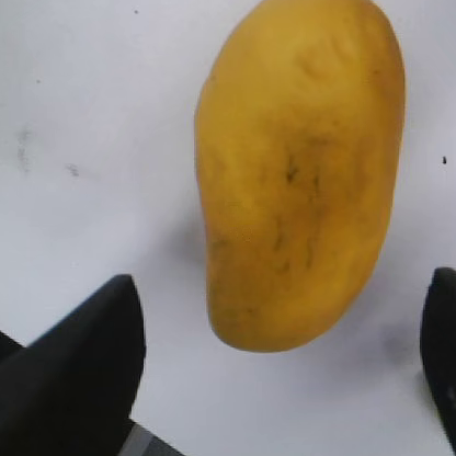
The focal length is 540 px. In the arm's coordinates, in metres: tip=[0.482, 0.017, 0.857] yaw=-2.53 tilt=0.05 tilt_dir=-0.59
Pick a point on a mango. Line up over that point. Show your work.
Mango: at (299, 149)
Where the gripper would land: (286, 251)
Offset right in the image ≈ 0.003 m
Offset up in the image ≈ 0.029 m
Image right, in the arm's axes = (cos(yaw), sin(yaw)) = (cos(-2.53), sin(-2.53)) = (-0.819, -0.574)
Image up, in the arm's axes = (-sin(yaw), cos(yaw)) = (0.574, -0.819)
Move = offset right × image right + offset up × image up = 0.003 × (-0.819, -0.574) + 0.029 × (0.574, -0.819) = (0.014, -0.025) m
Goal = tip + move = (0.482, 0.017) + (0.014, -0.025) = (0.496, -0.008) m
Length of the move = √(0.014² + (-0.025)²) = 0.029 m
Lined up before moving (within 0.02 m)? 0.029 ≥ 0.02, so no
